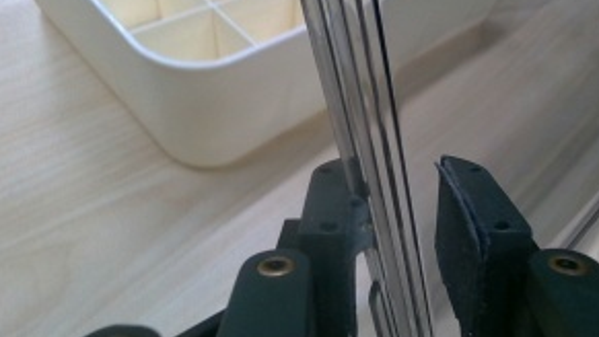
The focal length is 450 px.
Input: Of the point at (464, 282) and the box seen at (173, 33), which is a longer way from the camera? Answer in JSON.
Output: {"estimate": "box seen at (173, 33)"}
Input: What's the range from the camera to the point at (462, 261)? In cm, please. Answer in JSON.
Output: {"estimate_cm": 8.3}
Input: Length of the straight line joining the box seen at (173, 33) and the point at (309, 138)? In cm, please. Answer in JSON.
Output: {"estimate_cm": 8.9}
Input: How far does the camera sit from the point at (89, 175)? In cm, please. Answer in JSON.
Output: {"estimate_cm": 23.0}
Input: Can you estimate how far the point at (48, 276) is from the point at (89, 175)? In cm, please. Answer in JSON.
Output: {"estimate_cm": 5.1}
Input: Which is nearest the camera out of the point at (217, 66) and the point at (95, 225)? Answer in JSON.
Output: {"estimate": "point at (217, 66)"}
